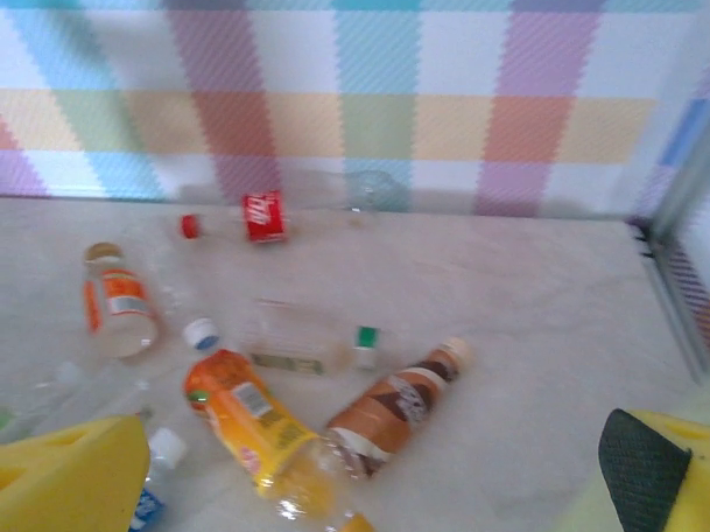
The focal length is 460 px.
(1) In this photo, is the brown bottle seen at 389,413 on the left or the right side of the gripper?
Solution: right
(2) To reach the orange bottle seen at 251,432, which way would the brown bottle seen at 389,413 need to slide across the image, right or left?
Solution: left
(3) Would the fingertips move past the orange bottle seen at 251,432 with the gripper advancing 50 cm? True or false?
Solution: True.
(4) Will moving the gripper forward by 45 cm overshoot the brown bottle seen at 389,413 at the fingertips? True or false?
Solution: True.
